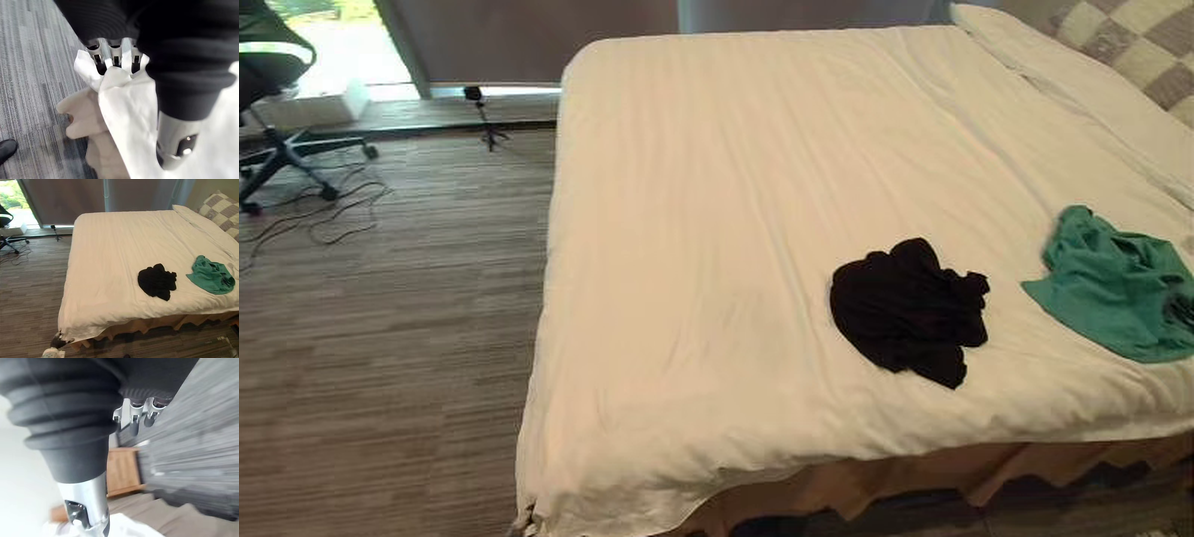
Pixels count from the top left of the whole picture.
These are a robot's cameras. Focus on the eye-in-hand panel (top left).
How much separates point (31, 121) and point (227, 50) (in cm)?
63.4

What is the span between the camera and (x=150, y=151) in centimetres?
14.6

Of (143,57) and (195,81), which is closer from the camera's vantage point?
(195,81)

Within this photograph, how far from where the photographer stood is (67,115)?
571 millimetres

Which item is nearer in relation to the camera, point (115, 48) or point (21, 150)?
point (115, 48)

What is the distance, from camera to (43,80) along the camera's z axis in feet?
1.816

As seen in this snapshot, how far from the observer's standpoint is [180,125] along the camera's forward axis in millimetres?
63

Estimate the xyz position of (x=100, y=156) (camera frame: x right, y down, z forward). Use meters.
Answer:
(-0.057, 0.162, 0.288)

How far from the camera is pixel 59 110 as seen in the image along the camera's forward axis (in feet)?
1.578

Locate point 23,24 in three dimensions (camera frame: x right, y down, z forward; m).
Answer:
(-0.495, -0.343, 0.564)

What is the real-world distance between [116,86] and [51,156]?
530 millimetres

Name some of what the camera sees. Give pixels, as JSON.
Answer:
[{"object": "white sheet", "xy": [123, 108]}, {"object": "beige bed skirt", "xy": [86, 119]}]

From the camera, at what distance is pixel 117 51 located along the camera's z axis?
14.5cm

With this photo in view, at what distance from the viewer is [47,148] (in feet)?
1.621

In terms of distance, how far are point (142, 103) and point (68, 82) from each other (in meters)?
0.561

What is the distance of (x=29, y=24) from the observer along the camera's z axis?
0.579 metres

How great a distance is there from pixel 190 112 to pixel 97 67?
0.123 metres

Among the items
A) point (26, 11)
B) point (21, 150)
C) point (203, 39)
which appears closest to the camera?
point (203, 39)
